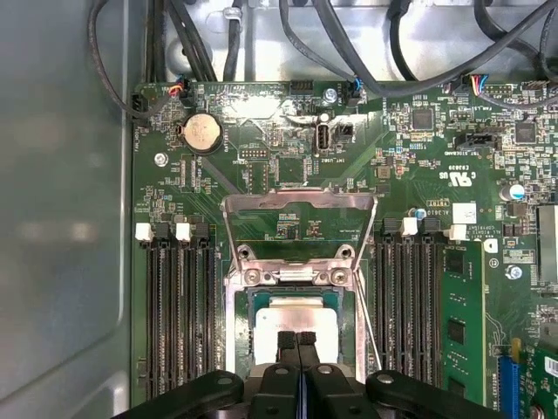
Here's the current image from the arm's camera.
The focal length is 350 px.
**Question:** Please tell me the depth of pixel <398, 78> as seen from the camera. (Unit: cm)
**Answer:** 20.7

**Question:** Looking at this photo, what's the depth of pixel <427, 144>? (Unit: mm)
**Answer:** 193

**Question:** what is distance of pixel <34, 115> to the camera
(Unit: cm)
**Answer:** 11.8

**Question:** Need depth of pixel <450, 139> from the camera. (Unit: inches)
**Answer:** 7.6

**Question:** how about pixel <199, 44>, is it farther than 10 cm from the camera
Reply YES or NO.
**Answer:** YES.

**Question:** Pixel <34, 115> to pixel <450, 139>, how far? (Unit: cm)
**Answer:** 19.6

